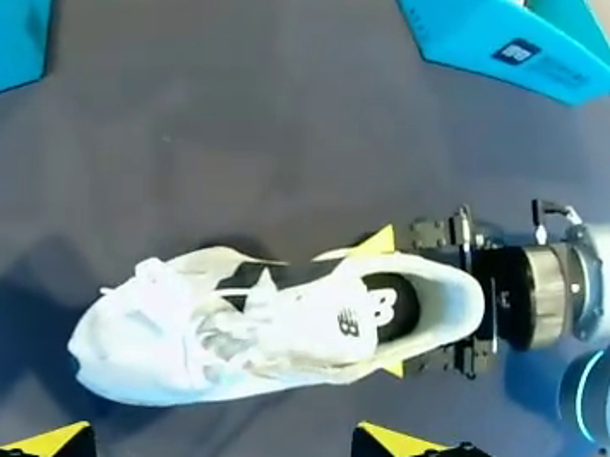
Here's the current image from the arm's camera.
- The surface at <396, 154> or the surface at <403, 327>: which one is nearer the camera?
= surface at <403, 327>
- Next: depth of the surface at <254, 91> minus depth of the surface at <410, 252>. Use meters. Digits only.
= 0.044
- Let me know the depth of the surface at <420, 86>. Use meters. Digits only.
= 0.378
